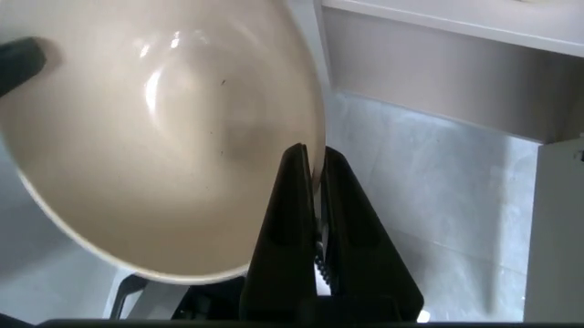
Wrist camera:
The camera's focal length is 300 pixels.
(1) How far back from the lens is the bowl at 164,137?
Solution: Around 7.3 inches.
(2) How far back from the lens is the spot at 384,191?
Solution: Around 26.1 inches.
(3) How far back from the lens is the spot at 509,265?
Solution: Around 23.6 inches.
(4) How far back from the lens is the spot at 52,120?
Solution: Around 6.1 inches.
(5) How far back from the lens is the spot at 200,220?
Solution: Around 6.6 inches.
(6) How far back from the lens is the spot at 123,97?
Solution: Around 6.9 inches.
